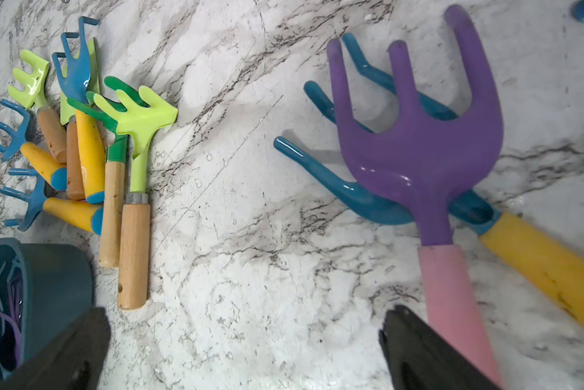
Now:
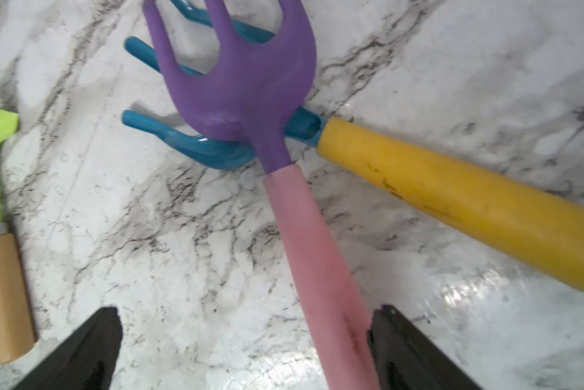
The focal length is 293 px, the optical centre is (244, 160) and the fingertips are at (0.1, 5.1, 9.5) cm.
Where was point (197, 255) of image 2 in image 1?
[315, 284]
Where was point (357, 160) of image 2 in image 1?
[530, 263]
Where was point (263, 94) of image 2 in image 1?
[436, 168]
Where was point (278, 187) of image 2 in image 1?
[437, 262]
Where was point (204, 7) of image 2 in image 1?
[384, 69]
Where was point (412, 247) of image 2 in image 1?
[565, 366]
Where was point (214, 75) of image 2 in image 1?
[387, 137]
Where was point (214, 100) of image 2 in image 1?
[382, 159]
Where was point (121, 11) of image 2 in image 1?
[293, 48]
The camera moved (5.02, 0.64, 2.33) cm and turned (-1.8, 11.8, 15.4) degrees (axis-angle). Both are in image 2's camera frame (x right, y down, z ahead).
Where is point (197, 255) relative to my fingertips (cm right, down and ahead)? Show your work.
In image 1: (315, 284)
Lens distortion: small
Without the rotation = (315, 284) rotated by (1.8, -11.8, -15.4) degrees = (281, 255)
Parallax in x = 281 - 197 = 84 px
Pixels from centre = 281 - 244 = 37 px
Depth = (focal length × move right - pixels from centre × move ahead) / parallax = (293 × 5.02 - 37 × 2.33) / 84 = (1470.86 - 86.21) / 84 = 1384.65 / 84 = 16.5 cm
Right of the camera ≈ -2.6 cm
Down from the camera ≈ 5.0 cm
From the fingertips = (right, down, depth) - fingertips = (-2.6, 5.0, 16.5) - (0.1, 5.1, 9.5) = (-2.7, -0.1, 7.0) cm
Between the fingers? no
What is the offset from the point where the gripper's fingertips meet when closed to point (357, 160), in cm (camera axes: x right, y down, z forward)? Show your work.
In image 1: (530, 263)
Lens distortion: small
Without the rotation = (530, 263) rotated by (1.8, -11.8, -15.4) degrees = (442, 178)
Parallax in x = 442 - 357 = 85 px
Pixels from centre = 442 - 244 = 198 px
Depth = (focal length × move right - pixels from centre × move ahead) / parallax = (293 × 5.02 - 198 × 2.33) / 85 = (1470.86 - 461.34) / 85 = 1009.52 / 85 = 11.9 cm
Right of the camera = (x - centre x) × depth / focal length = (357 - 244) × 11.9 / 293 = 4.6 cm
Down from the camera = (y - centre y) × depth / focal length = (160 - 160) × 11.9 / 293 = 0.0 cm
From the fingertips = (right, down, depth) - fingertips = (4.6, 0.0, 11.9) - (0.1, 5.1, 9.5) = (4.5, -5.1, 2.4) cm
Between the fingers? no
